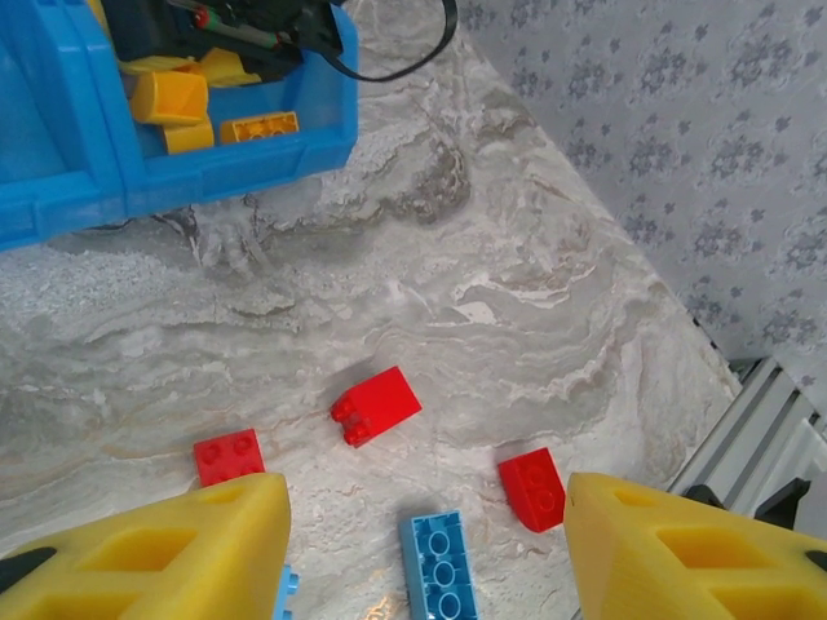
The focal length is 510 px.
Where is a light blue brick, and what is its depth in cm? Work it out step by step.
Location: (439, 568)
Edges: (404, 574), (468, 564)
Size in pixels = sqrt((468 - 404)**2 + (574 - 564)**2) = 65 px
Actual size ~ 3.7 cm
Depth = focal length * actual size / size in pixels = 510 * 3.7 / 65 = 29.0 cm
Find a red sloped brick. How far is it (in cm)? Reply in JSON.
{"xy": [374, 404], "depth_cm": 29.7}
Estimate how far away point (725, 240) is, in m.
0.534
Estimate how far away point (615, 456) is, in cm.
39.6
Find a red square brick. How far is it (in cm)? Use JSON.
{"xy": [229, 455], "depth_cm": 26.5}
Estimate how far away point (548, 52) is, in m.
0.596
